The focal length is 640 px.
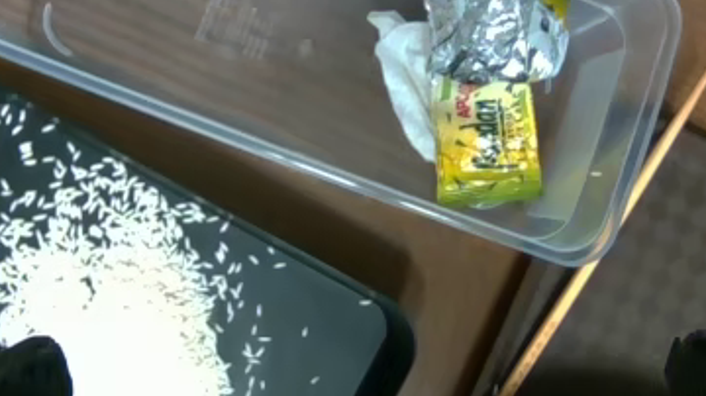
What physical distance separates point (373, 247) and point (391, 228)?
1.5 centimetres

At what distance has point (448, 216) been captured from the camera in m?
0.28

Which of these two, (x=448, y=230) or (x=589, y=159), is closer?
(x=589, y=159)

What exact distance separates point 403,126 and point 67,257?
194 millimetres

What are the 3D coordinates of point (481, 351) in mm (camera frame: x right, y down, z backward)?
(72, 85, -362)

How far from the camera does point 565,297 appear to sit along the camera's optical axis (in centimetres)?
35.0

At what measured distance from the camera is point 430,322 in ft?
1.18

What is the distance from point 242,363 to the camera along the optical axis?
0.35m

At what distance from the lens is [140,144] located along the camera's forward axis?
1.150 feet

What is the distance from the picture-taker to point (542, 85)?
361 mm

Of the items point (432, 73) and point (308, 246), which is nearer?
point (432, 73)

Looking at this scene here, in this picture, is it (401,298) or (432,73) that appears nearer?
(432,73)

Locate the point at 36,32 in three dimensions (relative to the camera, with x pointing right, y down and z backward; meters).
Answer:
(-0.173, -0.090, -0.344)

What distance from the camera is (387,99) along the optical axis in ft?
1.17

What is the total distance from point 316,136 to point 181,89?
79 mm

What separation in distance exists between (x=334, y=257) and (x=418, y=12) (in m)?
0.15

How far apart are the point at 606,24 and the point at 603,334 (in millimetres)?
173

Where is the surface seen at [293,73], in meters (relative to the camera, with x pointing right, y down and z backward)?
(-0.033, -0.070, -0.354)

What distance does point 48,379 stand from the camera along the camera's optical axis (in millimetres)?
94

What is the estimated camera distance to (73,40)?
0.35 metres

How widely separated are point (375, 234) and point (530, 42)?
14.6cm
